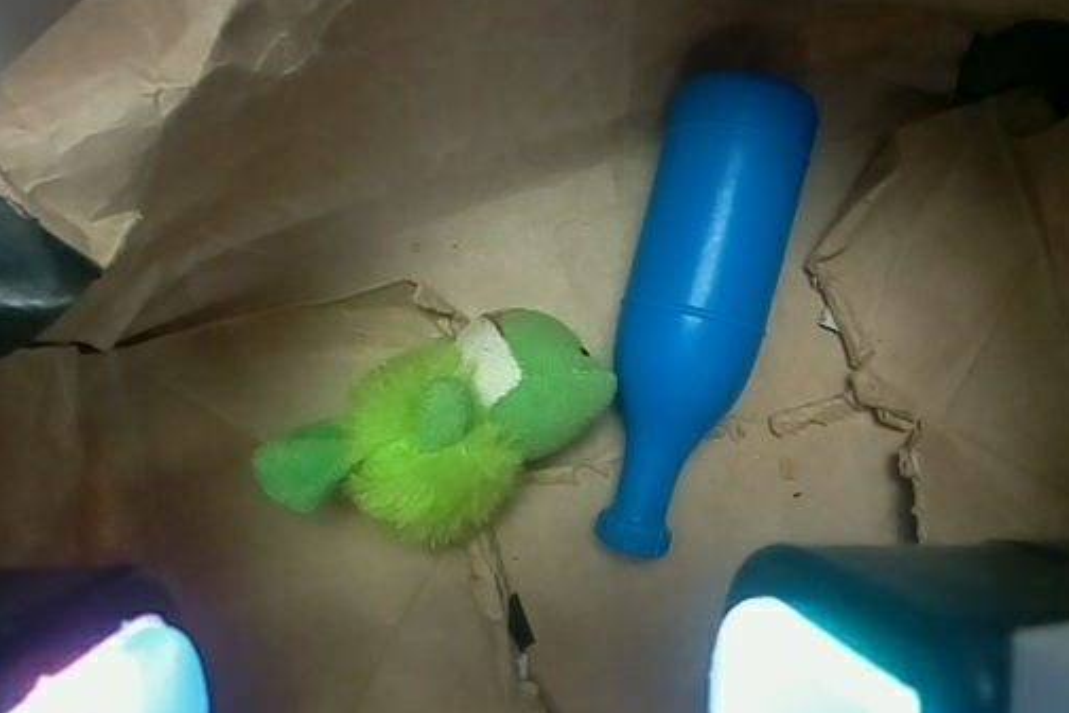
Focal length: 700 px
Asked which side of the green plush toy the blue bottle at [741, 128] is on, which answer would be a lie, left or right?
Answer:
Left
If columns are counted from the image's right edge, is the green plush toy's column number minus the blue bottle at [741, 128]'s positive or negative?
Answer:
Positive
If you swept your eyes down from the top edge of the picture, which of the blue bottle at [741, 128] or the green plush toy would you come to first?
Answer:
The blue bottle
